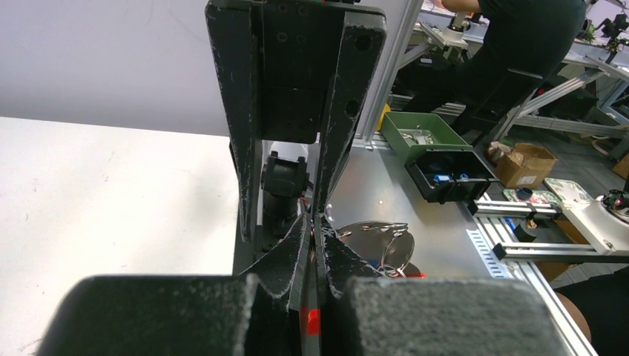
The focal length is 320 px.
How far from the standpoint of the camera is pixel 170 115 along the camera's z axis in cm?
79.6

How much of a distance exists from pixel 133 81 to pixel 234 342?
85.0 cm

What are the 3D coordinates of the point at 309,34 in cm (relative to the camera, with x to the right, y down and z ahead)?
(-0.4, -7.4, 16.2)

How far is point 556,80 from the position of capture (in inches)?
108.53

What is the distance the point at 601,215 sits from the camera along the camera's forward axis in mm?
736

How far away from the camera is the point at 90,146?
0.678 metres

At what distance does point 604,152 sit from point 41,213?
14.110ft

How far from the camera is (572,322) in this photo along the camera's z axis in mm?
599

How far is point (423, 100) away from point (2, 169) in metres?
1.989

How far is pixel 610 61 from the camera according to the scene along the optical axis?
7.336ft

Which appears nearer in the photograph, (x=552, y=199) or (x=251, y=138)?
(x=251, y=138)

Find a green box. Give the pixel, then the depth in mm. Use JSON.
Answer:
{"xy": [423, 133], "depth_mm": 982}

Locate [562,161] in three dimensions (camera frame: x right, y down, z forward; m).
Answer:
(2.217, -0.181, 2.886)

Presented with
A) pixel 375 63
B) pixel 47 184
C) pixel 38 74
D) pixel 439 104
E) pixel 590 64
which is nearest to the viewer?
pixel 375 63

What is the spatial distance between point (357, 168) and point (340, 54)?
65.8cm

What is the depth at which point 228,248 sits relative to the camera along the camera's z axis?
1.853 feet

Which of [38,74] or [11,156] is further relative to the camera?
[38,74]

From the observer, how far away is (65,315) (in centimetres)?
3.1
